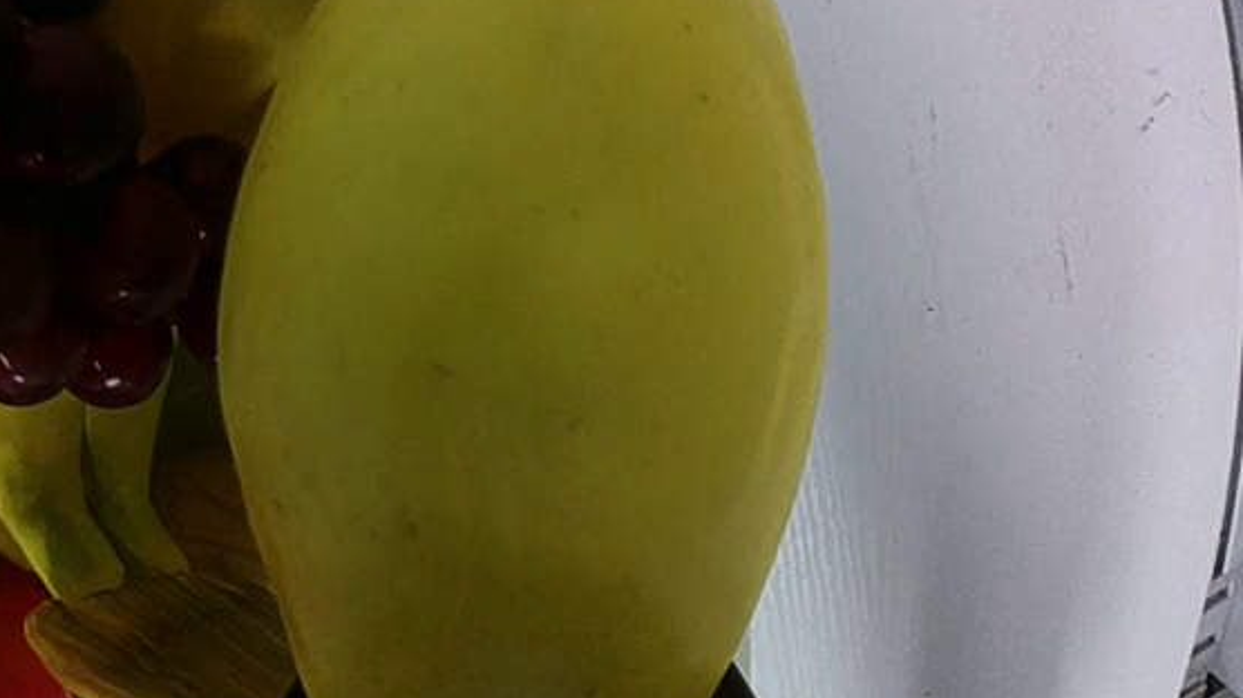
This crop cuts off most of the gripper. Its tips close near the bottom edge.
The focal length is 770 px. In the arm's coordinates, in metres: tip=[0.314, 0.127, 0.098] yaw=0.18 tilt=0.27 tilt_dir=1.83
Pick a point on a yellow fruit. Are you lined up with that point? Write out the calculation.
Yellow fruit: at (528, 341)
Spot straight below the gripper: (515, 422)
Offset right in the image ≈ 0.003 m
Offset up in the image ≈ 0.052 m
Image right, in the arm's axes = (cos(yaw), sin(yaw)) = (cos(0.18), sin(0.18)) = (0.984, 0.179)
Image up, in the arm's axes = (-sin(yaw), cos(yaw)) = (-0.179, 0.984)
Move = offset right · image right + offset up · image up = 0.003 · (0.984, 0.179) + 0.052 · (-0.179, 0.984) = (-0.006, 0.052) m
Target = tip + move = (0.314, 0.127) + (-0.006, 0.052) = (0.308, 0.179) m
Length of the move = √((-0.006)² + 0.052²) = 0.052 m
Lined up (within 0.02 m)? 0.052 ≥ 0.02, so no
